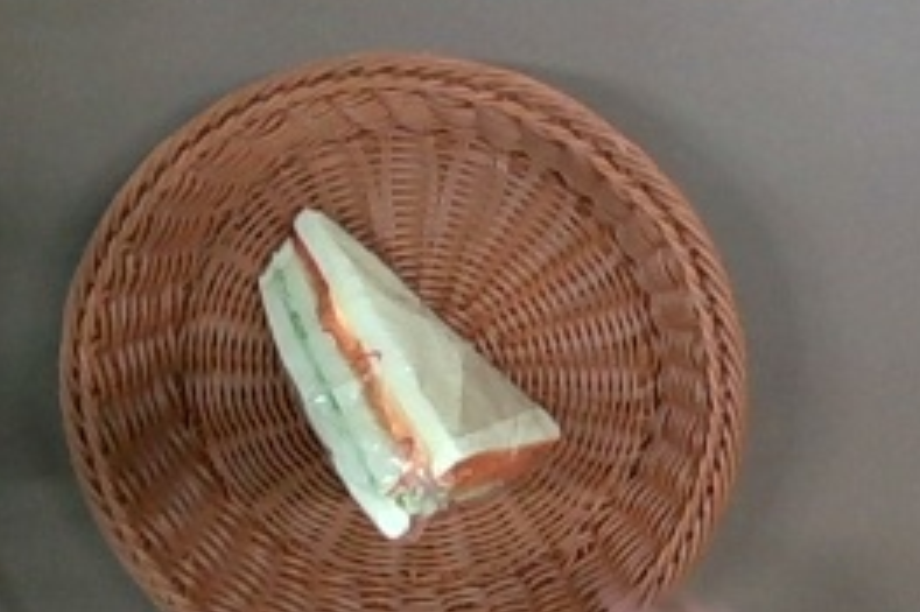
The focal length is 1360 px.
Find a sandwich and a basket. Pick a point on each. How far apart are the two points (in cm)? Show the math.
Sandwich: at (421, 424), depth: about 51.8 cm
Basket: at (512, 208), depth: about 61.4 cm
Gap across the image: about 8.5 cm
Depth gap = 61.4 - 51.8 = 9.6 cm
Distance = sqrt(gap across the image^2 + depth gap^2) = sqrt(8.5^2 + 9.6^2) = 12.8 cm
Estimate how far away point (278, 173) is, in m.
0.605
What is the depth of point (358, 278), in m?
0.560
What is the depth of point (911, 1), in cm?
61.5
